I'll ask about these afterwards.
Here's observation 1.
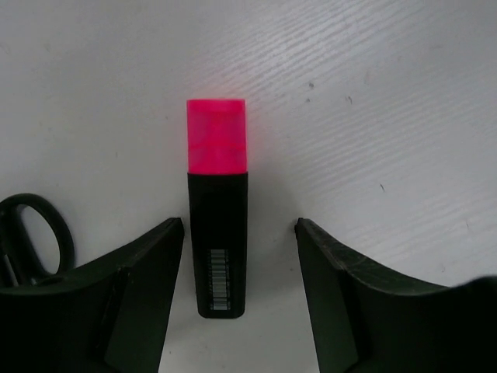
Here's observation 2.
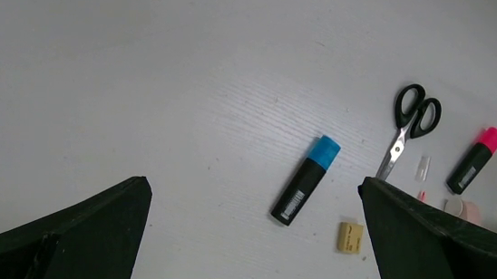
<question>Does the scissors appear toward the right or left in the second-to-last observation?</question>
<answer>Left</answer>
